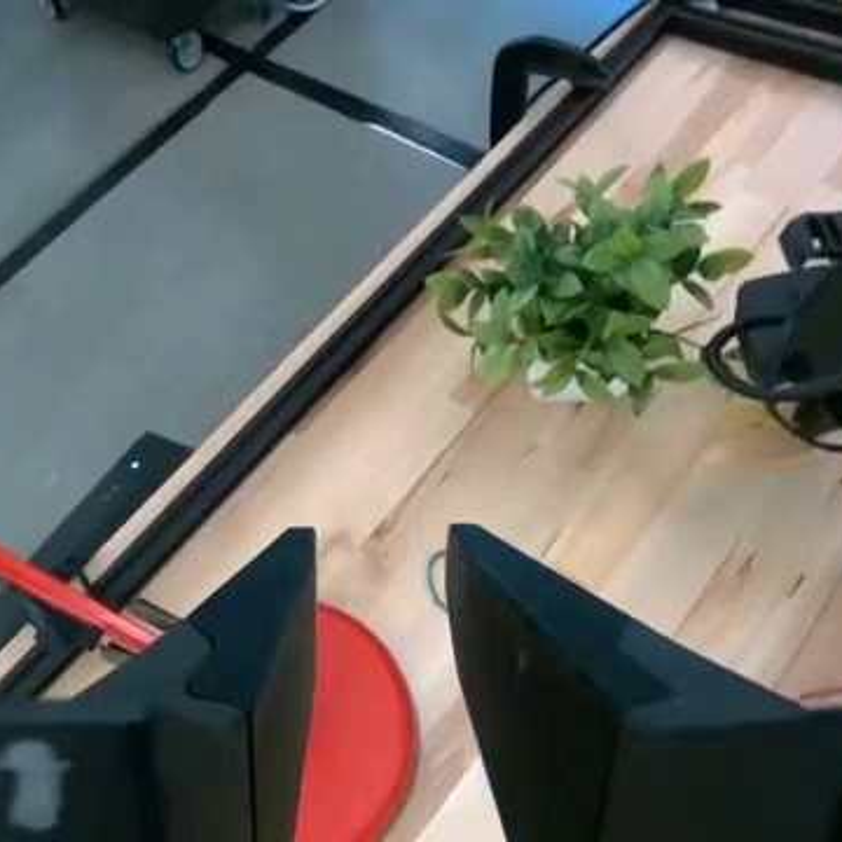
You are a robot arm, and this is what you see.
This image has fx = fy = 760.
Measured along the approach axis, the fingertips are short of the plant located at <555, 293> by 30.8cm.
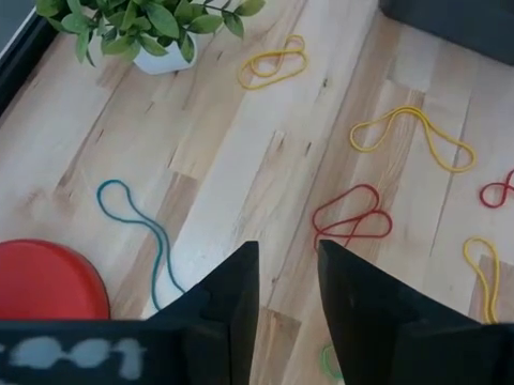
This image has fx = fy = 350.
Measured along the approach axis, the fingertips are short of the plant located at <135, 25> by 18.9cm.
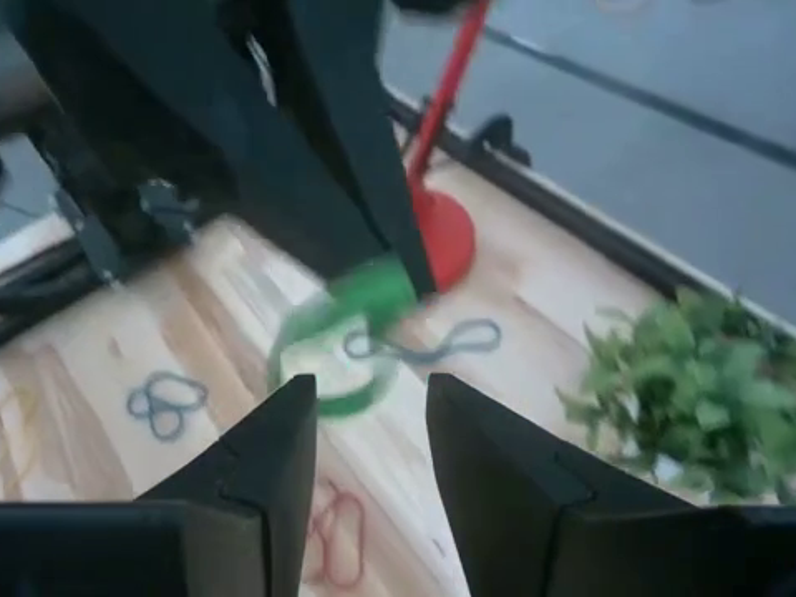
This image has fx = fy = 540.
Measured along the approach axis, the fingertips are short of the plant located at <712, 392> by 15.4cm.
